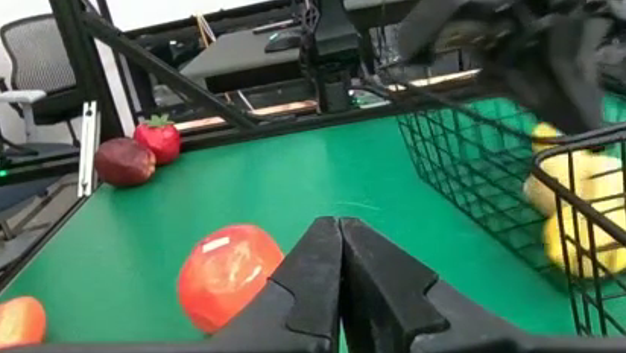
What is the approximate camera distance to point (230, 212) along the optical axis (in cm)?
55.5

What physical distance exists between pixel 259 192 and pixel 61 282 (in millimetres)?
230

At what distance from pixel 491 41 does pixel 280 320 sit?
0.875ft

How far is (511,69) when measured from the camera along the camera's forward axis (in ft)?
0.970

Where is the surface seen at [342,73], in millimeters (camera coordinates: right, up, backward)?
(44, 155, -740)

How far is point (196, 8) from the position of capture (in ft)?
10.770

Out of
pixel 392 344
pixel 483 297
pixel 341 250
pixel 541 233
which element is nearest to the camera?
pixel 392 344

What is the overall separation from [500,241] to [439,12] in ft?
0.749

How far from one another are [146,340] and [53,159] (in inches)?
17.99

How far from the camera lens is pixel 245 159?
705mm

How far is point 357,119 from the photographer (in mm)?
764

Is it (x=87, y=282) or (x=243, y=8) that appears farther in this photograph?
(x=243, y=8)

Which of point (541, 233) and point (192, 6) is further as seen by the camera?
point (192, 6)

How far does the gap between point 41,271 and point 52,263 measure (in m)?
0.015

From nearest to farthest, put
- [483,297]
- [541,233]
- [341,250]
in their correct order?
[341,250], [483,297], [541,233]

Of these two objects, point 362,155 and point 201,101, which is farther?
point 201,101

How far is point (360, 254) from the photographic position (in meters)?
0.086

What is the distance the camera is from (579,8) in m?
0.302

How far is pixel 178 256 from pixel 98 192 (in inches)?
10.88

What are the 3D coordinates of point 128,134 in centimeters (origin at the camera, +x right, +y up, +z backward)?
(-28.7, 6.5, -75.3)

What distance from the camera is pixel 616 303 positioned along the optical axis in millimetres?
324

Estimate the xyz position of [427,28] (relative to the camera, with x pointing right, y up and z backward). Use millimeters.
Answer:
(59, 77, -255)

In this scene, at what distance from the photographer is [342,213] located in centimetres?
50.4
